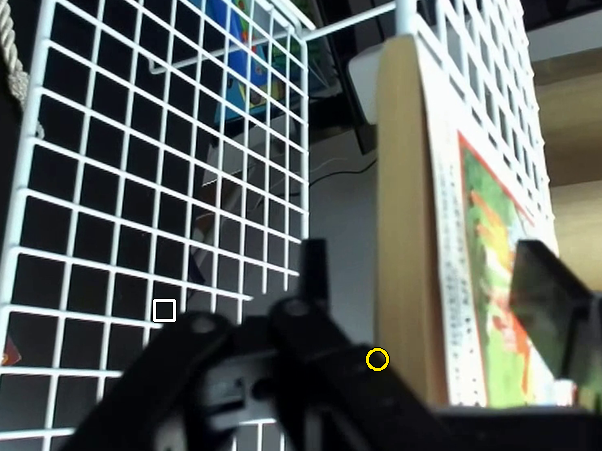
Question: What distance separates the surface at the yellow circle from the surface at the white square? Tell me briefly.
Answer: 506mm

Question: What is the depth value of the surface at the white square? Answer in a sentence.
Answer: The depth is 580mm.

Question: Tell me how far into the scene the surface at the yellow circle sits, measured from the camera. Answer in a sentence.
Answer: The depth is 99mm.

